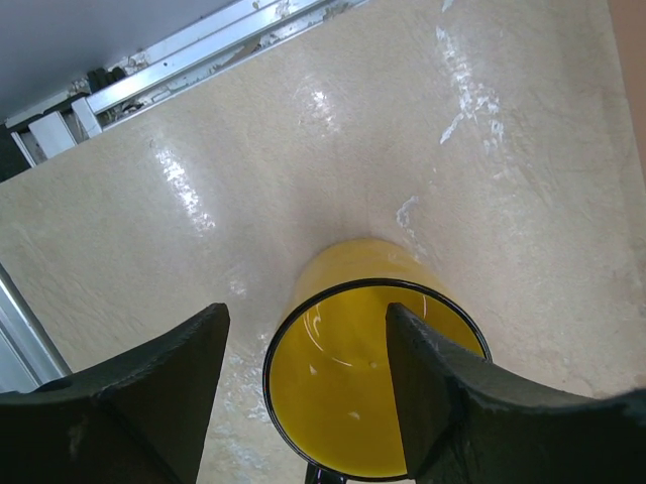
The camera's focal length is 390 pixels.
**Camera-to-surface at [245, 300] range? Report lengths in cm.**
~23.4 centimeters

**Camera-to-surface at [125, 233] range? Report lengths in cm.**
~22.6 centimeters

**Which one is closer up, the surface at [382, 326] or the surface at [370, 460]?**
the surface at [370, 460]

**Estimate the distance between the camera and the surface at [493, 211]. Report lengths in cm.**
~21.9 centimeters

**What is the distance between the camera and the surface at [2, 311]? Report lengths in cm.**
~23.6 centimeters

